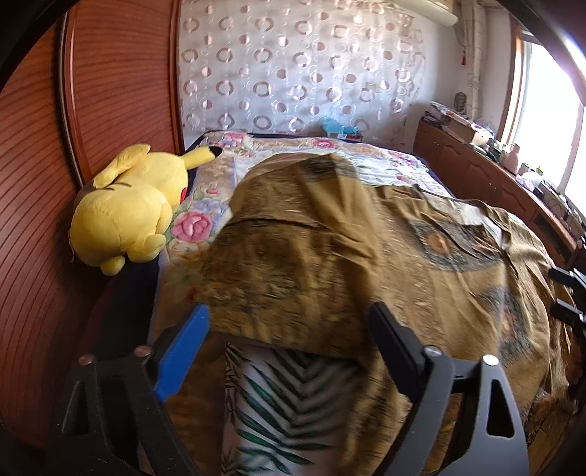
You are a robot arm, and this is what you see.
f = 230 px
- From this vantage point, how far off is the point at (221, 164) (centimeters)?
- It's roughly 89.0 cm from the lens.
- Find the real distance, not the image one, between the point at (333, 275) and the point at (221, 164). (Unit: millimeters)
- ~876 mm
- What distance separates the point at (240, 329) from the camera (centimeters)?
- Approximately 13.7 cm.
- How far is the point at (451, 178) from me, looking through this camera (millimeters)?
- Looks like 1480 mm.
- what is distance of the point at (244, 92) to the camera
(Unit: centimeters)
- Depth: 155.8 cm.
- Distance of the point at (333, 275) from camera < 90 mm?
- No
